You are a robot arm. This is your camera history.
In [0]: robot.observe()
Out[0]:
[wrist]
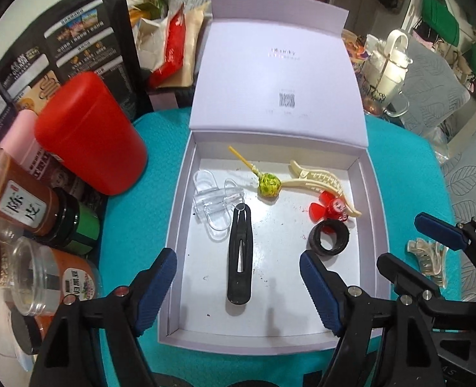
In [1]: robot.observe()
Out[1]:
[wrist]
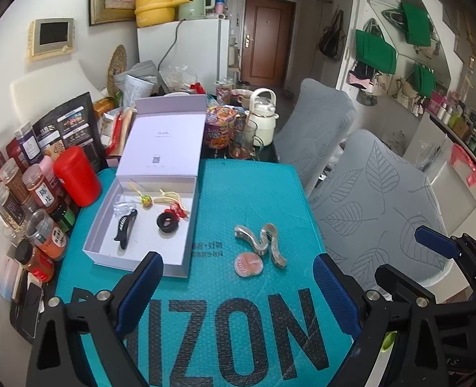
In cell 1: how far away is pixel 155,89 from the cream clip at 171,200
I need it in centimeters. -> 43.5
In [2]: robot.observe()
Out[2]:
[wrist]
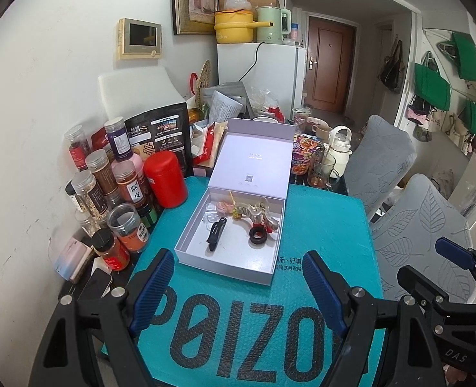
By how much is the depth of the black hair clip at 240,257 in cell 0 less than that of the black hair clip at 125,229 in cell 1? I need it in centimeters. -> 18.2
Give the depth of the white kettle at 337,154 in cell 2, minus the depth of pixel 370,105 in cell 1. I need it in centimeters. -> -96.6
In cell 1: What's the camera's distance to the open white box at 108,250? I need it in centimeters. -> 35.8
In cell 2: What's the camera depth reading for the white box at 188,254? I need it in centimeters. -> 40.3
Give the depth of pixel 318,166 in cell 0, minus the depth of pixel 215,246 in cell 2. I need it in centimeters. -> -21.8
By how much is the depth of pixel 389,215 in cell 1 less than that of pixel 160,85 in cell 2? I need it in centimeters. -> 27.9
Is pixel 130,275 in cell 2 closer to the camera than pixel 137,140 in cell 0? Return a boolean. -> false
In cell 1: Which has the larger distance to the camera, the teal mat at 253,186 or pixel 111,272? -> teal mat at 253,186
